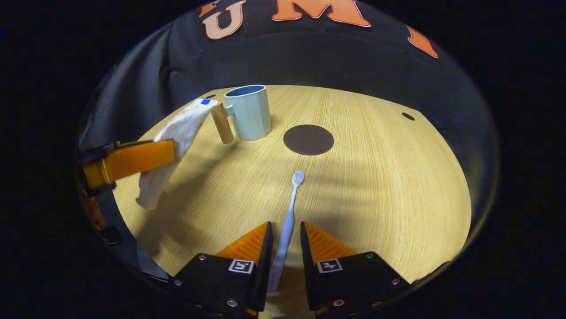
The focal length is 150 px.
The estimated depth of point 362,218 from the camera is 13.6 cm.
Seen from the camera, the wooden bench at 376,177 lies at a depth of 17.2 cm.
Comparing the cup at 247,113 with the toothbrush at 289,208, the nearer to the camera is the toothbrush.
